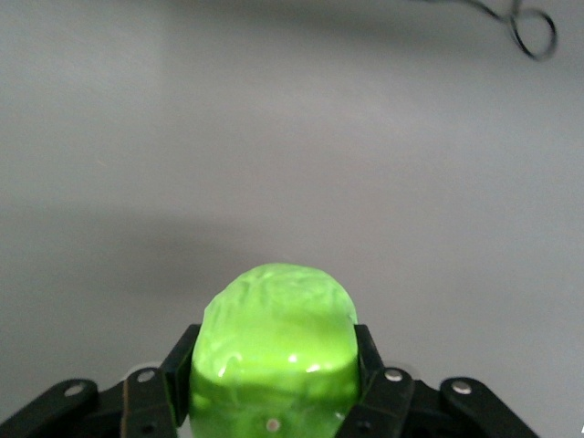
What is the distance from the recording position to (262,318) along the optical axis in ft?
0.399

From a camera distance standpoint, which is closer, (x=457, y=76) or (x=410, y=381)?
(x=410, y=381)

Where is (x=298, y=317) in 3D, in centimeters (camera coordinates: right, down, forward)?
(0.2, 3.4, 12.3)

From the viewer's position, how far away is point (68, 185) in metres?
0.489

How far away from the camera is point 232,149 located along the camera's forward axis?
1.611 ft

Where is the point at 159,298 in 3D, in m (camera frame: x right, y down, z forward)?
(-0.204, 0.119, 0.532)

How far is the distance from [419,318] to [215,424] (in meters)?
0.513

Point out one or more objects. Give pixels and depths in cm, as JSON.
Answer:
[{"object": "apple", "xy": [274, 351], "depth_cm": 11.2}]

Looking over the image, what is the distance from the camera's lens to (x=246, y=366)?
4.31 inches

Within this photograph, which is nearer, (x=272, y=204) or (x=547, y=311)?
(x=272, y=204)

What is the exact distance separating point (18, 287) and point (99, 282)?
0.385 ft

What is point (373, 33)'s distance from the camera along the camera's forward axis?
0.469 meters

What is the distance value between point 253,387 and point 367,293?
1.514ft

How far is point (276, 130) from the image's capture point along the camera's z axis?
1.605 feet

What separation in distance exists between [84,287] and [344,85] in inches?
18.82

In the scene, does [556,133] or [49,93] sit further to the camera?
[556,133]

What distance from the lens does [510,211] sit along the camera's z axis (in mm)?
533

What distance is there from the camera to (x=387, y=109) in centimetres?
49.1
